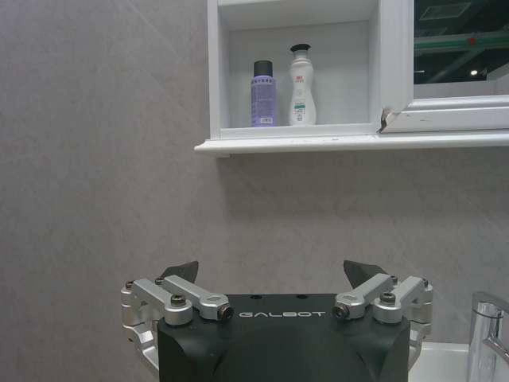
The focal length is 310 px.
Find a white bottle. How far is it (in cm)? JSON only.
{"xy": [303, 111], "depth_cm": 54.4}
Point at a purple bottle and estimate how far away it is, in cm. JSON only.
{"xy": [264, 111], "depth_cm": 55.3}
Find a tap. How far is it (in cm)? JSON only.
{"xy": [488, 352], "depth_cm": 50.9}
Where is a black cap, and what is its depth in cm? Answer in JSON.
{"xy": [262, 67], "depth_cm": 55.9}
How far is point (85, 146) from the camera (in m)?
0.66
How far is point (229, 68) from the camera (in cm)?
62.8
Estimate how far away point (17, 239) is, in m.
0.69
